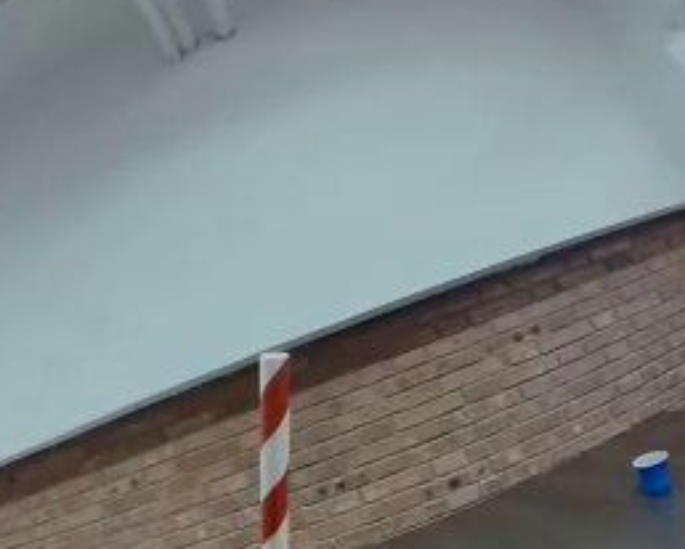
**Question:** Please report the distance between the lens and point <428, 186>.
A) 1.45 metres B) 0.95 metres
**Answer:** A) 1.45 metres

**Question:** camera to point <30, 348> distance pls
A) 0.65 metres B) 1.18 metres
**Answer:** B) 1.18 metres

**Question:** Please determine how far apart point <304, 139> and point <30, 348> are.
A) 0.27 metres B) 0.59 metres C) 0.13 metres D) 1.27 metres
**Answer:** D) 1.27 metres

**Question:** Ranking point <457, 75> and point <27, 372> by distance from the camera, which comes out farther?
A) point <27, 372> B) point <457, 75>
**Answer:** B) point <457, 75>

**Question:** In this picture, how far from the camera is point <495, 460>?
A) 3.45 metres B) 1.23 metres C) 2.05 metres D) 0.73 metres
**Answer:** B) 1.23 metres

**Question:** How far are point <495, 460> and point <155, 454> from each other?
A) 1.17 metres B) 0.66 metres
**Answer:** A) 1.17 metres

